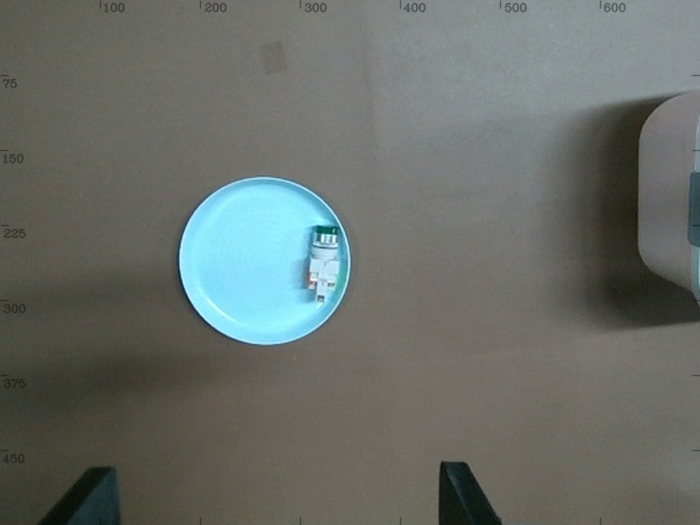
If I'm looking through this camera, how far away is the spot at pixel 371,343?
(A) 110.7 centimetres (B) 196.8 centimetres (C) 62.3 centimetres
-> C
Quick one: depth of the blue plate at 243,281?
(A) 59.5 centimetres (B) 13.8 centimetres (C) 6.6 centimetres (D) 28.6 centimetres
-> A
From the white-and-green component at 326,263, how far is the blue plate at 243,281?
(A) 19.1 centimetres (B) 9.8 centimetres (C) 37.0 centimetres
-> B
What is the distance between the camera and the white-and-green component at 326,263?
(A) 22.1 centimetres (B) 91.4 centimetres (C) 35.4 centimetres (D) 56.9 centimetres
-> D
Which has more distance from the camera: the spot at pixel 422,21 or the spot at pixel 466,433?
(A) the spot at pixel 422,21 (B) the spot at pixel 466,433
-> B
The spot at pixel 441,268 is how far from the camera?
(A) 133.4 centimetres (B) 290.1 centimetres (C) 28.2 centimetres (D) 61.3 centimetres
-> D
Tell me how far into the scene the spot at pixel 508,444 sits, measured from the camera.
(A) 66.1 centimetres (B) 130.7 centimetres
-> A
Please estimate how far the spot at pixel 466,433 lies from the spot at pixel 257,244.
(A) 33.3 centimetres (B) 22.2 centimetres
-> A
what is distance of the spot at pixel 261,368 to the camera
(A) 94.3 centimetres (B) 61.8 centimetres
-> B
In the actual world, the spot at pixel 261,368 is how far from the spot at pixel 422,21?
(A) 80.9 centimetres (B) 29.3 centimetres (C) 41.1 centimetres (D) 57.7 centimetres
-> C
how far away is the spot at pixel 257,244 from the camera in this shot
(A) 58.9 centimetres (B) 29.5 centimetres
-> A
